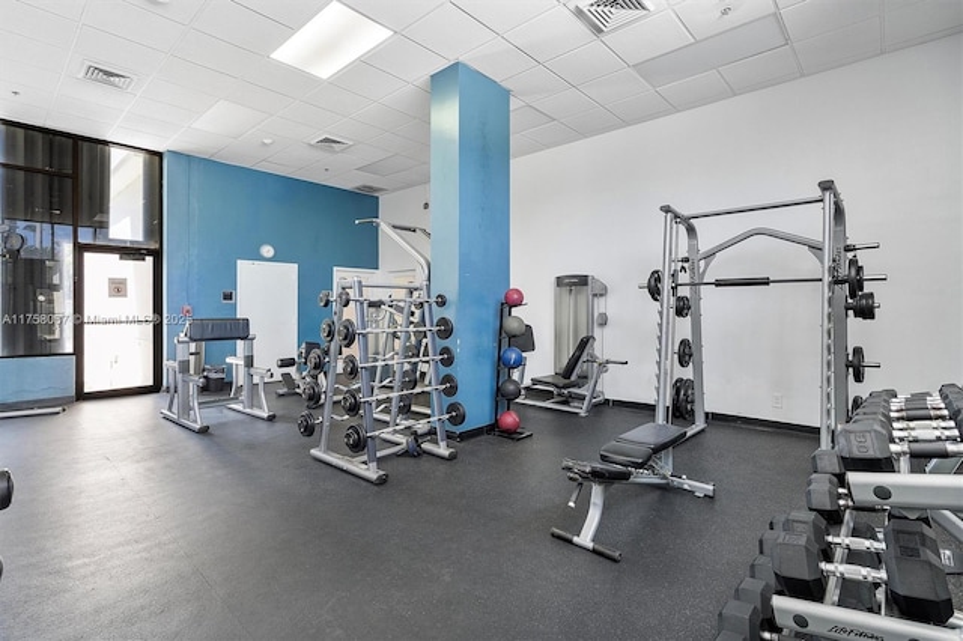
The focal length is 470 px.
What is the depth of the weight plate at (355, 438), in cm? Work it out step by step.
Edge pixels: (355, 424), (355, 453)
Physical size ≈ 19.7 cm
Apparent size = 453 − 424 = 29 px
Depth = focal length × physical size ÷ apparent size = 470 × 19.7 ÷ 29 = 319.3 cm
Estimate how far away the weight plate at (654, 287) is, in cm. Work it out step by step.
Edge pixels: (655, 269), (655, 301)
Physical size ≈ 24.7 cm
Apparent size = 301 − 269 = 32 px
Depth = focal length × physical size ÷ apparent size = 470 × 24.7 ÷ 32 = 362.8 cm
